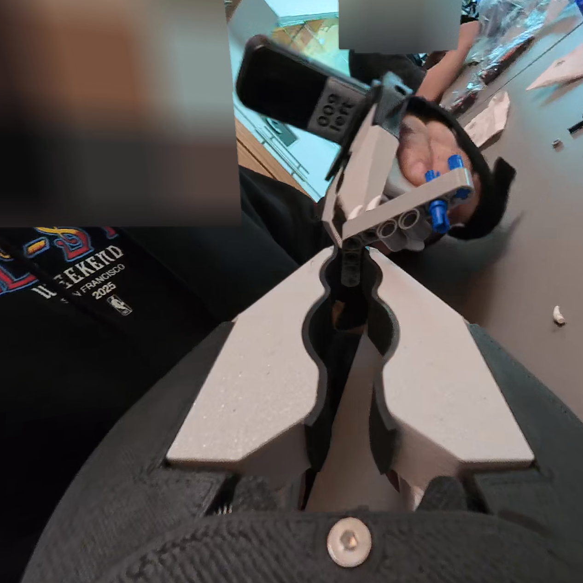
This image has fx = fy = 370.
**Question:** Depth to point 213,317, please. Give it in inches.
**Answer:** 12.3 in

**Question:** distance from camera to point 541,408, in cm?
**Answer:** 6.6 cm

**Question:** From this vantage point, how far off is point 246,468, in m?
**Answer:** 0.066 m

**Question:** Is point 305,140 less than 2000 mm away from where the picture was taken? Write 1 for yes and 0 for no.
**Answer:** 0

